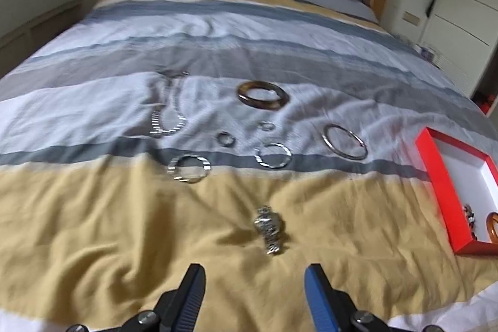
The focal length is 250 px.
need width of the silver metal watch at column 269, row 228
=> Approximately 2.5 centimetres.
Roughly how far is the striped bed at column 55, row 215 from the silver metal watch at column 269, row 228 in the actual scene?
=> About 21.5 centimetres apart.
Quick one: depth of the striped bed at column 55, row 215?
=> Somewhere near 19.2 centimetres.
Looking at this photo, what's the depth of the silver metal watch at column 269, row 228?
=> I'd estimate 22.1 centimetres.
